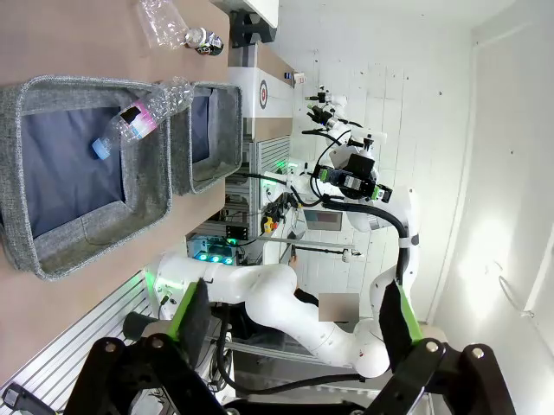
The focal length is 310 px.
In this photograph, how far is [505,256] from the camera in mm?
2091

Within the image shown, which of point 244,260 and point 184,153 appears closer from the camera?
point 184,153

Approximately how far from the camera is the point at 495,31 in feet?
6.712

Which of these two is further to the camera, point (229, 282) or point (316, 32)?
point (316, 32)

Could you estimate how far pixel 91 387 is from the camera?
0.234 feet

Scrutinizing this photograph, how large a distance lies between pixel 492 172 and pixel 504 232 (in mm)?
587

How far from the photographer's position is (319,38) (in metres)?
2.993

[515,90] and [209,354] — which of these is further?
[515,90]

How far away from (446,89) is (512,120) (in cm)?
94.3

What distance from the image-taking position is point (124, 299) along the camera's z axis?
724mm

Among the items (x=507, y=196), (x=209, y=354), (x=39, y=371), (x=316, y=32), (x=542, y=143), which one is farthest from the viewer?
(x=316, y=32)

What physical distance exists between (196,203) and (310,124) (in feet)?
7.504

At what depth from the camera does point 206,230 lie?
2.080 m

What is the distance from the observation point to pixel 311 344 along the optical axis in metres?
0.796

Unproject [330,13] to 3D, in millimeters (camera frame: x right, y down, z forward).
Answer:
(532, -2113, 2856)

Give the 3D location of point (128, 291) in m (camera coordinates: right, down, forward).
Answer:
(-0.398, 0.210, 0.743)

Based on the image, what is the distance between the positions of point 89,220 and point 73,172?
80 mm

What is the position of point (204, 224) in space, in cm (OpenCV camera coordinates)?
(-50.5, 8.3, 206.5)

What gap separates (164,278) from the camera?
0.847 meters

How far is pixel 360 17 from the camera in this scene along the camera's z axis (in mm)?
2786

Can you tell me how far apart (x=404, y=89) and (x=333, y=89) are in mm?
756

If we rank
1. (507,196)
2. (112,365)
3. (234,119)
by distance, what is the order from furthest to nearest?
(507,196) > (234,119) > (112,365)

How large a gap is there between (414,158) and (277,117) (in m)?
1.702
